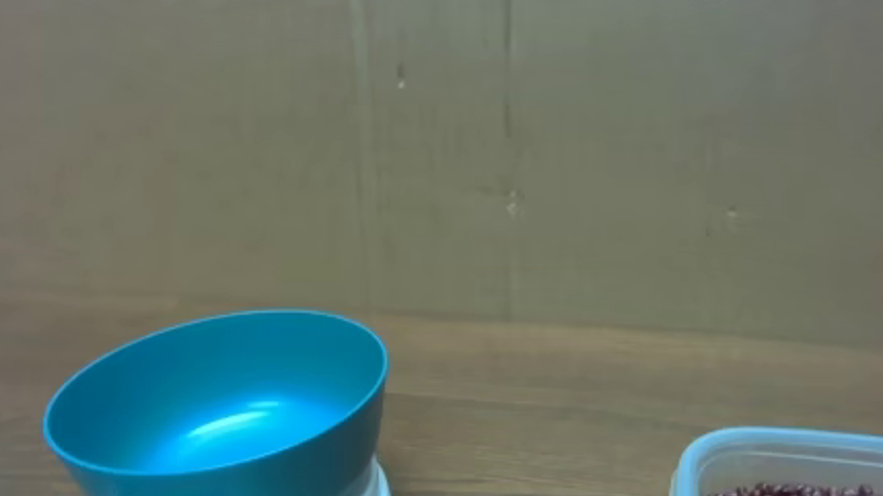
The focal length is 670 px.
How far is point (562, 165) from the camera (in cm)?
58.4
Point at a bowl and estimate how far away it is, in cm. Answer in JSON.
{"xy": [213, 427], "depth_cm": 40.6}
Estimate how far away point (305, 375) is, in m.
0.416
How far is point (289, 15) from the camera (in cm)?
60.1
